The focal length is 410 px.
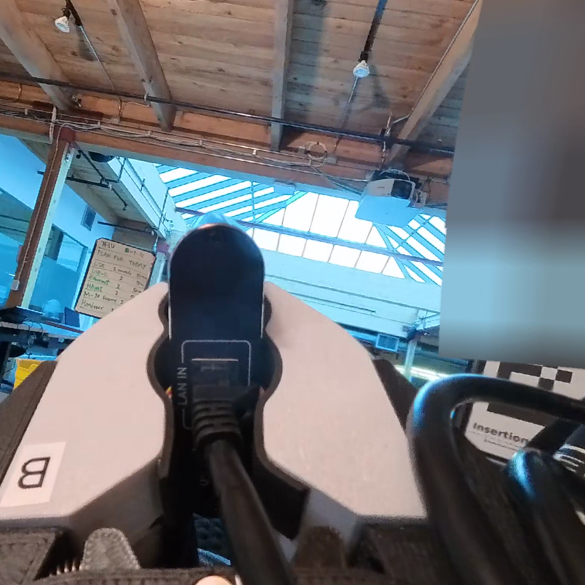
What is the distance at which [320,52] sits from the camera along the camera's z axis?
141.68 inches

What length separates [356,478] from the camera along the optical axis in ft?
0.227

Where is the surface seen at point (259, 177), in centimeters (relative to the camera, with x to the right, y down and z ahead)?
(-45.0, -126.3, 472.5)

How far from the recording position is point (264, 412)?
3.10 inches

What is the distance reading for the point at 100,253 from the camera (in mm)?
1570

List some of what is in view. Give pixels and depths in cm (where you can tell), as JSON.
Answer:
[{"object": "black ethernet cord", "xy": [240, 509]}, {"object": "small black switch", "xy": [215, 284], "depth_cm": 9.5}, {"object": "checkered marker board", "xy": [528, 376]}]

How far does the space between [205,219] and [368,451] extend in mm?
59

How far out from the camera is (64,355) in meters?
0.086

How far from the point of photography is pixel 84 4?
337.8cm

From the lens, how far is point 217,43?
3638 mm

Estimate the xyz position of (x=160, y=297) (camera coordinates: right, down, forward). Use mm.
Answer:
(-38, 2, 111)

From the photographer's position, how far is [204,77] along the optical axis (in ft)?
13.395
